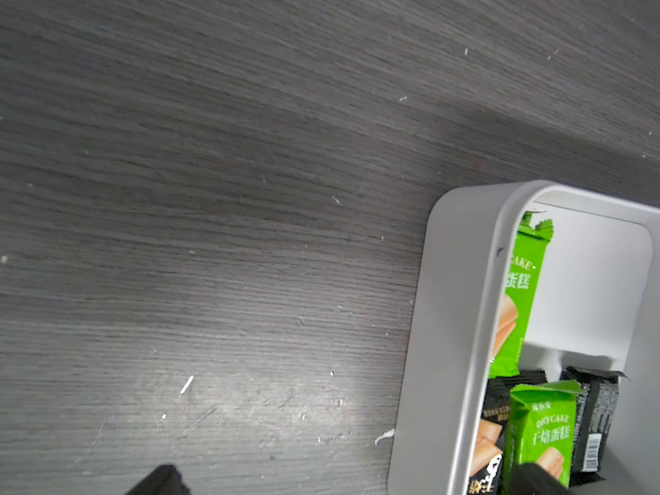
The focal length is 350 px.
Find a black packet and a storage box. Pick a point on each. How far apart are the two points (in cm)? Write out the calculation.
Black packet: pixel (599, 383), depth ~ 22.0 cm
Storage box: pixel (651, 277), depth ~ 24.4 cm
Difference in the image plane ~ 8.4 cm
Depth difference = 24.4 - 22.0 = 2.4 cm
Distance = sqrt(difference in the image plane**2 + depth difference**2) = sqrt(8.4**2 + 2.4**2) = 8.7 cm
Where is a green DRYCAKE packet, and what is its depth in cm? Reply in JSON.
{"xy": [544, 406], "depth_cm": 18.6}
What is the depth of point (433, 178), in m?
0.182
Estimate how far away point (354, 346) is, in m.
0.184
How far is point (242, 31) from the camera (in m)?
0.142
